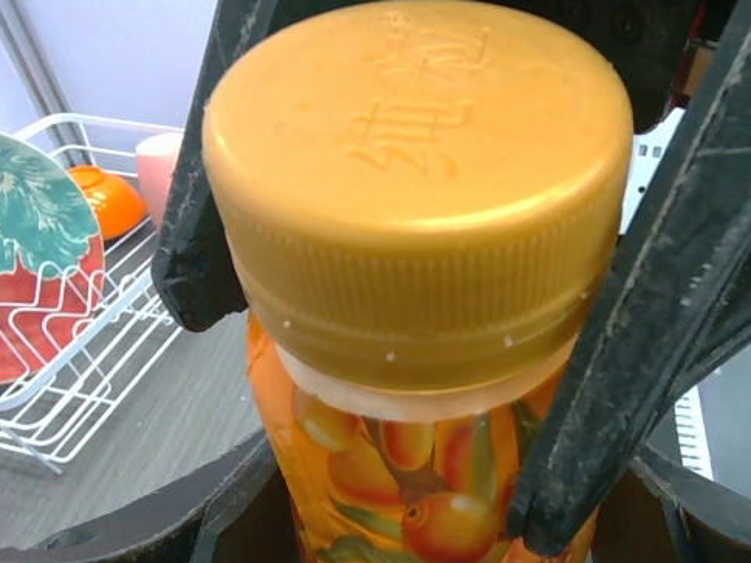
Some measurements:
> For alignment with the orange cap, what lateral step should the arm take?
Left 0.1 centimeters.
